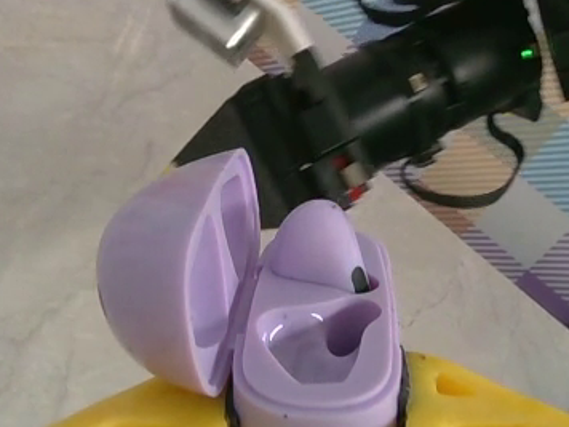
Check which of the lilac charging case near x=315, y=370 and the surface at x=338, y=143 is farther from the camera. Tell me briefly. Farther: the surface at x=338, y=143
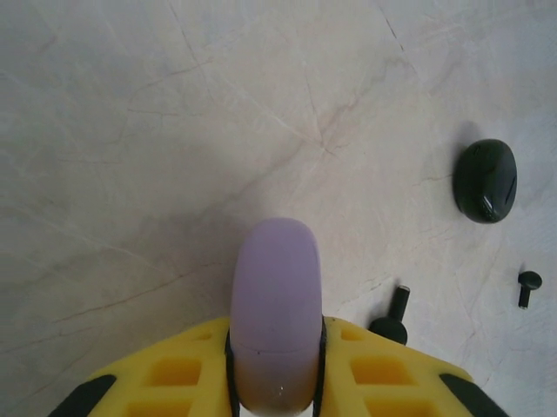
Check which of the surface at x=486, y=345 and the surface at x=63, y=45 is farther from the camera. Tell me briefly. Farther: the surface at x=486, y=345
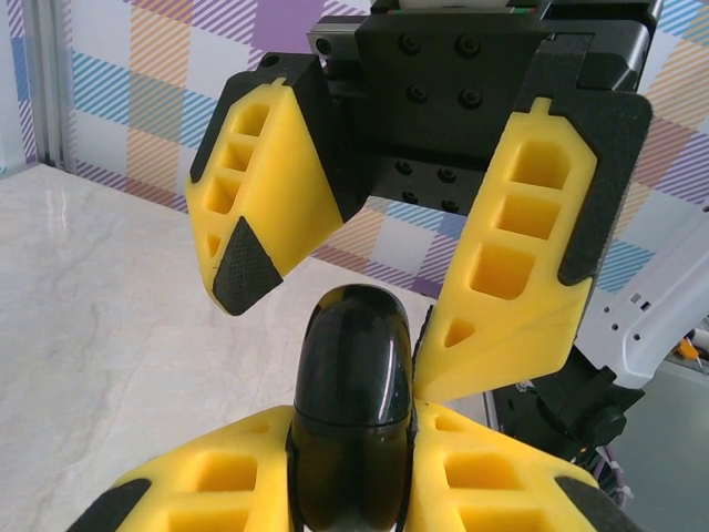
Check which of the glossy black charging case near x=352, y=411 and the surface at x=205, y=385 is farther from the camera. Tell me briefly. Farther: the surface at x=205, y=385
